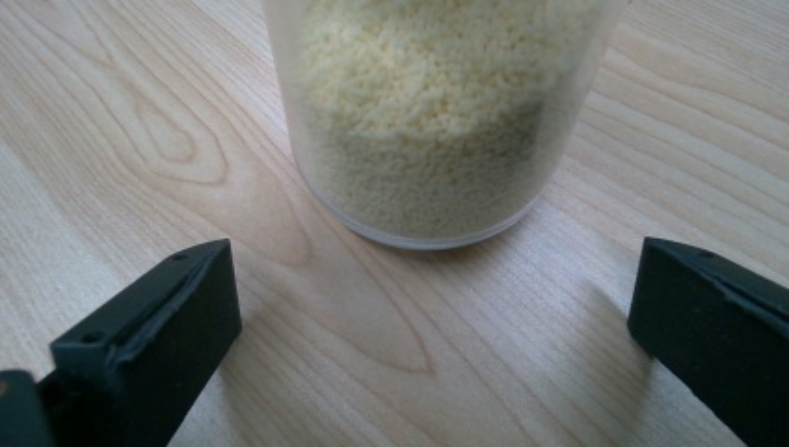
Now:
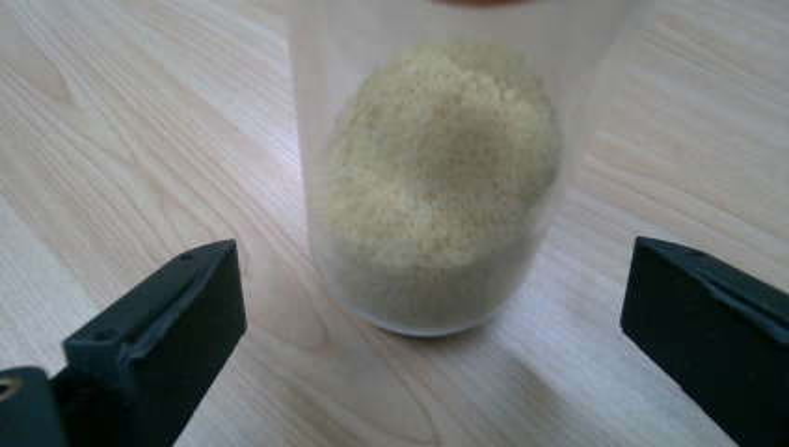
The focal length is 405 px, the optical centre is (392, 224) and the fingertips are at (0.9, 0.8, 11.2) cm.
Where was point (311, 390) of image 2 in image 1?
[289, 308]
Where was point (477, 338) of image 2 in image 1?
[482, 256]
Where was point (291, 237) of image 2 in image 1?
[277, 145]
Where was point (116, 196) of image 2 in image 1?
[88, 98]
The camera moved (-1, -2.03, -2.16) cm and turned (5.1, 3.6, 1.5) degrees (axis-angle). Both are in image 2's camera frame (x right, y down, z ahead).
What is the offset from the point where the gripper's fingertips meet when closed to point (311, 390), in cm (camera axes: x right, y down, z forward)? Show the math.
In image 1: (289, 308)
Lens distortion: small
Without the rotation = (289, 308) rotated by (-5.1, -3.6, -1.5) degrees = (261, 352)
Parallax in x = 261 - 311 = -50 px
Pixels from centre = 261 - 392 = -131 px
Depth = (focal length * move right - pixels from centre * move ahead) / parallax = (405 * (-1) - (-131) * (-2.16)) / (-50) = (-405 - 282.96) / (-50) = -687.96 / (-50) = 13.8 cm
Right of the camera = (x - centre x) * depth / focal length = (311 - 392) * 13.8 / 405 = -2.8 cm
Down from the camera = (y - centre y) * depth / focal length = (390 - 224) * 13.8 / 405 = 5.7 cm
From the fingertips = (right, down, depth) - fingertips = (-2.8, 5.7, 13.8) - (0.9, 0.8, 11.2) = (-3.7, 4.9, 2.6) cm
Would closing now pinch that exact spot? no
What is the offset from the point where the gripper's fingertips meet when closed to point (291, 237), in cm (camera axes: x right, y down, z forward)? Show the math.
In image 1: (277, 145)
Lens distortion: small
Without the rotation = (277, 145) rotated by (-5.1, -3.6, -1.5) degrees = (249, 184)
Parallax in y = 184 - 237 = -53 px
Pixels from centre = 184 - 224 = -40 px
Depth = (focal length * move down - pixels from centre * move ahead) / parallax = (405 * (-2.03) - (-40) * (-2.16)) / (-53) = (-822.15 - 86.4) / (-53) = -908.55 / (-53) = 17.1 cm
Right of the camera = (x - centre x) * depth / focal length = (291 - 392) * 17.1 / 405 = -4.3 cm
Down from the camera = (y - centre y) * depth / focal length = (237 - 224) * 17.1 / 405 = 0.5 cm
From the fingertips = (right, down, depth) - fingertips = (-4.3, 0.5, 17.1) - (0.9, 0.8, 11.2) = (-5.2, -0.3, 5.9) cm
Would closing now pinch that exact spot? no
